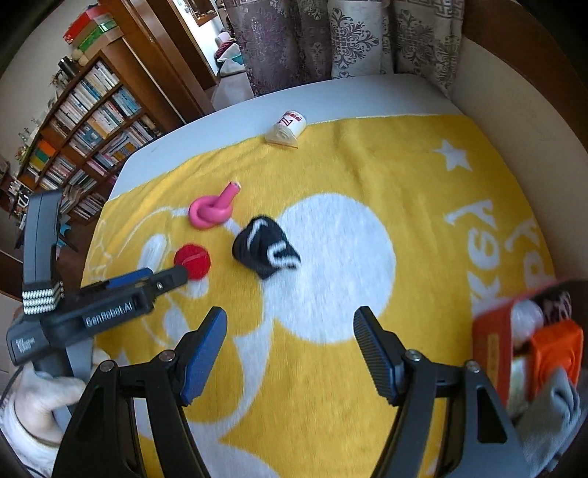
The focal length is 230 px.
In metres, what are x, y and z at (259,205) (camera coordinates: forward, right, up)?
(0.262, -0.036, 0.054)

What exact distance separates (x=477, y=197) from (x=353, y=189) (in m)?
0.157

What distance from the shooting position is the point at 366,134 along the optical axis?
0.266 meters

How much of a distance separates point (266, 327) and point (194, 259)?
0.324ft

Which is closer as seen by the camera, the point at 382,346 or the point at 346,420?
the point at 382,346

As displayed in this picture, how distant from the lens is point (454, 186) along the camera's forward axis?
0.205m

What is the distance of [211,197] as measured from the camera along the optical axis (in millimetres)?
272

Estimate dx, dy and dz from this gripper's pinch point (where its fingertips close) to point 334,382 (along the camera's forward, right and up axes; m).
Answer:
(0.037, 0.037, -0.076)

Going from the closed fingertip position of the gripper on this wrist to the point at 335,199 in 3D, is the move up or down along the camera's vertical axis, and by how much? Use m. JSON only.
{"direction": "up", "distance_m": 0.093}

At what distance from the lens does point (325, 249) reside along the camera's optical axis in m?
0.219

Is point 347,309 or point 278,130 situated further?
point 278,130

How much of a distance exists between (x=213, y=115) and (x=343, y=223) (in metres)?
0.399

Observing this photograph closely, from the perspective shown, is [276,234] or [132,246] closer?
[276,234]

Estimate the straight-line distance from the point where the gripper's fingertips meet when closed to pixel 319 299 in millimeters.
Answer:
76

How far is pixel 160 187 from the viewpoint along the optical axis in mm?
333

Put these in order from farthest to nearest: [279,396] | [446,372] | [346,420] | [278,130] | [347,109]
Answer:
[347,109] > [278,130] > [279,396] > [346,420] > [446,372]

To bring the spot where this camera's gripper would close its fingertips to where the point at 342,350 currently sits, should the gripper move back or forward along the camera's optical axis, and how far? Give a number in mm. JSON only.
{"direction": "forward", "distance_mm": 48}

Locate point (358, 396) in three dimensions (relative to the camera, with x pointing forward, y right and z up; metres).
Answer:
(0.155, 0.058, -0.123)

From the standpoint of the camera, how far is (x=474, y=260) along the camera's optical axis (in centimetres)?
16.9

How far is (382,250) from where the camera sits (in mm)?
203

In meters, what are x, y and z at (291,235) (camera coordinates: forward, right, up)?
(0.234, 0.002, 0.016)

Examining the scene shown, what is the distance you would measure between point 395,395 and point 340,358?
12.1cm

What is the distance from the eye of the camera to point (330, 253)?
21.5 cm

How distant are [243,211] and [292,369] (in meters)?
0.184

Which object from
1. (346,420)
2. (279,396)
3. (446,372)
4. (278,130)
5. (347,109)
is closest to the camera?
(446,372)

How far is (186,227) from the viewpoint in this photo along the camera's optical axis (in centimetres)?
28.1

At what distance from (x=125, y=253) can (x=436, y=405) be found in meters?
0.451
